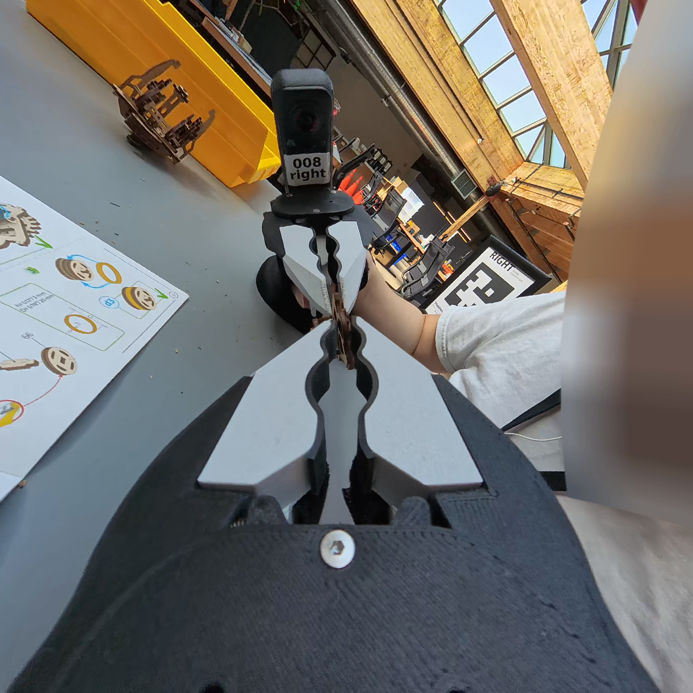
**Question:** The spot at (340, 496) is how far from the camera? (Unit: millimeters) Tell me briefly.
**Answer:** Its depth is about 219 mm.

**Question:** Can you see whether the spot at (193, 328) or the spot at (8, 495) is farther from the camera? Tell me briefly.
**Answer:** Farther: the spot at (193, 328)

**Question:** Depth check: is the spot at (70, 303) in front of the spot at (538, 496) from the camera's point of view?
**Answer:** nope

**Question:** Is the spot at (296, 107) located more distant from the camera compared to the spot at (319, 319)?
**Answer:** nope

**Question:** Kindly provide the distance between the spot at (193, 328) and the spot at (340, 496). (Unit: millimeters) Tell me briefly.
**Answer:** I'd say 168 mm.

